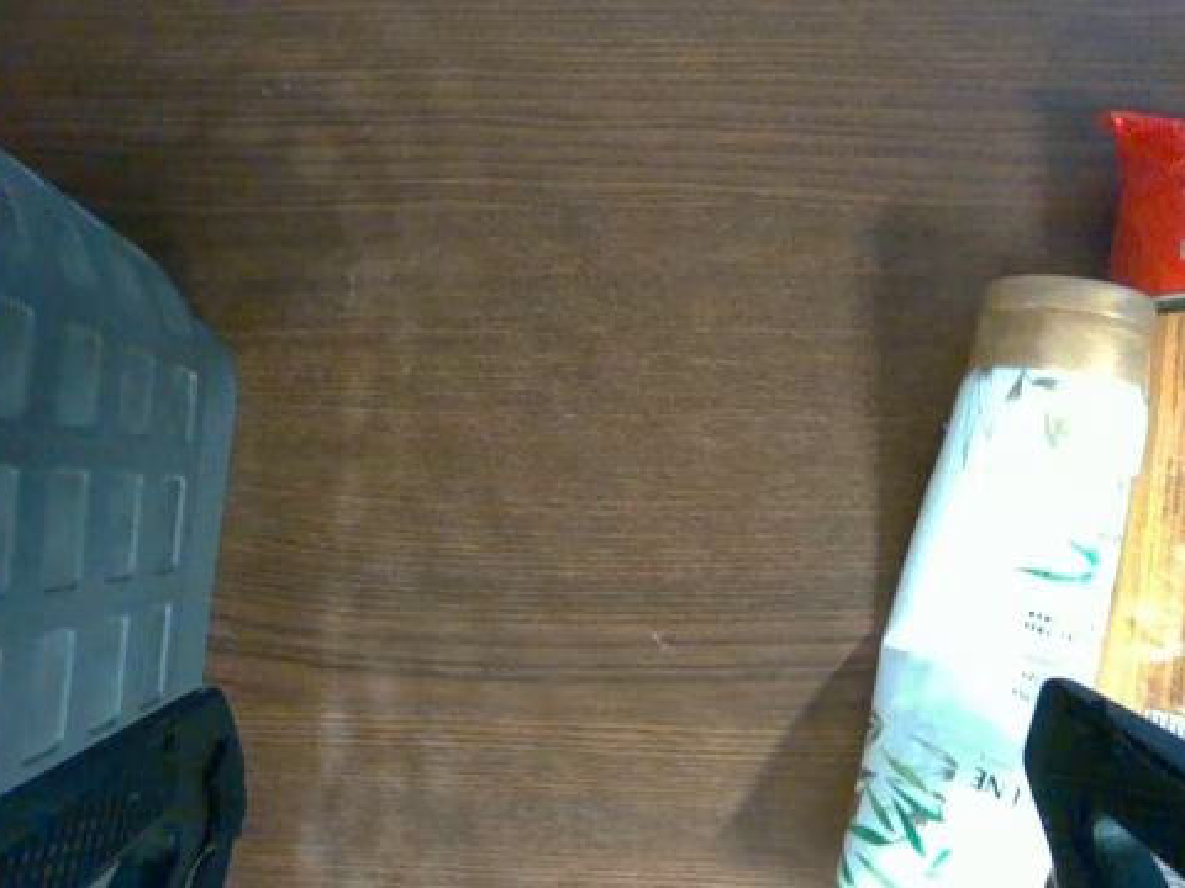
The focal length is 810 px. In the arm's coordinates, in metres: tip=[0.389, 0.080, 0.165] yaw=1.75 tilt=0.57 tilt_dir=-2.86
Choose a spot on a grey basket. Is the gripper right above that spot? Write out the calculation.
Grey basket: at (40, 386)
Where the gripper would land: (669, 605)
Gap right in the image ≈ -0.132 m
Gap up in the image ≈ 0.053 m
Image right, in the arm's axes = (cos(yaw), sin(yaw)) = (cos(1.75), sin(1.75)) = (-0.178, 0.984)
Image up, in the arm's axes = (-sin(yaw), cos(yaw)) = (-0.984, -0.178)
Move = gap right × image right + gap up × image up = -0.132 × (-0.178, 0.984) + 0.053 × (-0.984, -0.178) = (-0.029, -0.139) m
Goal = tip + move = (0.389, 0.080) + (-0.029, -0.139) = (0.360, -0.059) m
Distance to move = √((-0.029)² + (-0.139)²) = 0.142 m
Lined up (within 0.02 m)? 0.142 ≥ 0.02, so no
